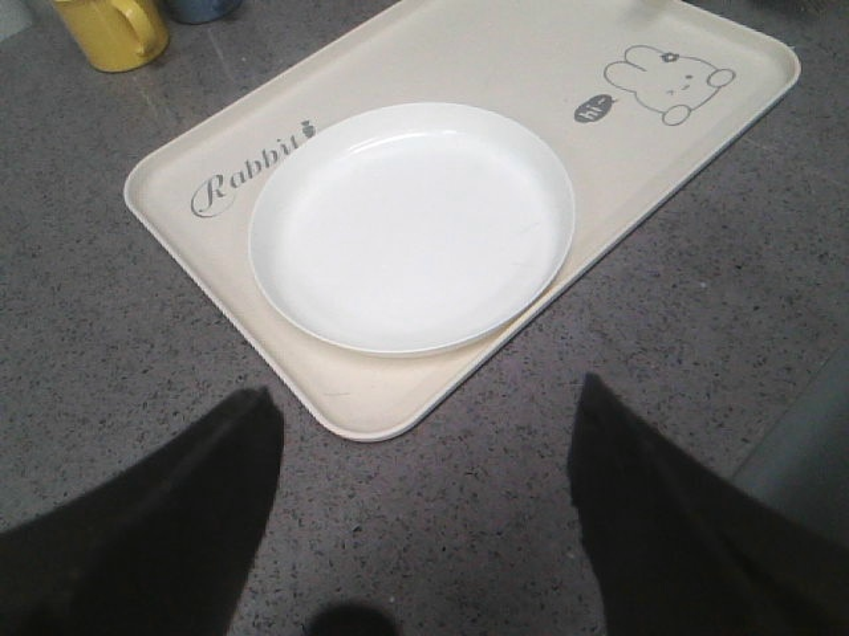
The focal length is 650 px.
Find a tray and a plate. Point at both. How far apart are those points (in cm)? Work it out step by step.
Tray: pixel (638, 89), depth ≈ 42.9 cm
Plate: pixel (414, 225), depth ≈ 37.9 cm
Gap across the image ≈ 17.4 cm
Depth gap = 42.9 - 37.9 = 5.0 cm
Total distance = sqrt(gap across the image^2 + depth gap^2) = sqrt(17.4^2 + 5.0^2) = 18.1 cm
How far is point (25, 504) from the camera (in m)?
0.31
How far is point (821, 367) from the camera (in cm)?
30.7
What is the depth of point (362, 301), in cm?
35.3
